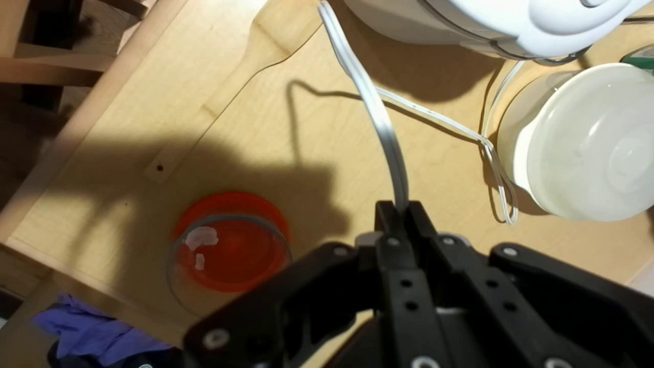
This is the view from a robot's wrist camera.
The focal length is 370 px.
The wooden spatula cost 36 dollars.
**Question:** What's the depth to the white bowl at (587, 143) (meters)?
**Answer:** It's 0.457 metres away.

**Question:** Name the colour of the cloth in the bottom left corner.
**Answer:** The cloth is purple.

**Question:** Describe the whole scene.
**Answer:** A black gripper reaches over a light wooden tabletop, with a pale cord stretching up from it. On the table are a wooden spatula, a clear round container with a red-orange disc, a whitish bowl-like container and part of a white appliance. Strong light casts dark shadows across the surface.

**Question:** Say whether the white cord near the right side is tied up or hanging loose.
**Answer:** The white cord is bundled up, with its loops gathered together.

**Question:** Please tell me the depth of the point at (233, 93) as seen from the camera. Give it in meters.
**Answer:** It's roughly 0.470 metres from the lens.

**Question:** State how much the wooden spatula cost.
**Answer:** The wooden spatula cost 36 dollars.

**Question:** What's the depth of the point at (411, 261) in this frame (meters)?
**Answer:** I'd say 0.115 metres.

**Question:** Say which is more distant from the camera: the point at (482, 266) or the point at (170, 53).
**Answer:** The more distant is the point at (170, 53).

